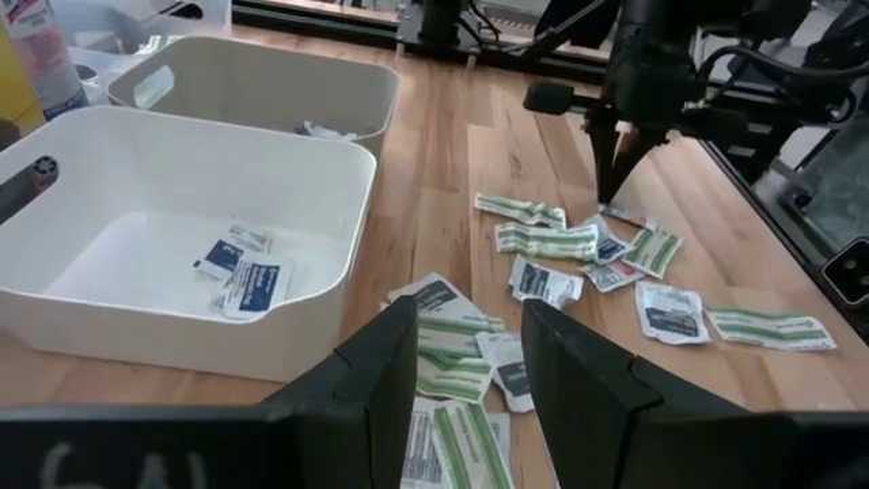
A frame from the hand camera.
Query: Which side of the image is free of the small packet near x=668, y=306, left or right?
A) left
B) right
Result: A
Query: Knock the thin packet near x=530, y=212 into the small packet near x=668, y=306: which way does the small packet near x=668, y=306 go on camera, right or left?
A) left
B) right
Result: B
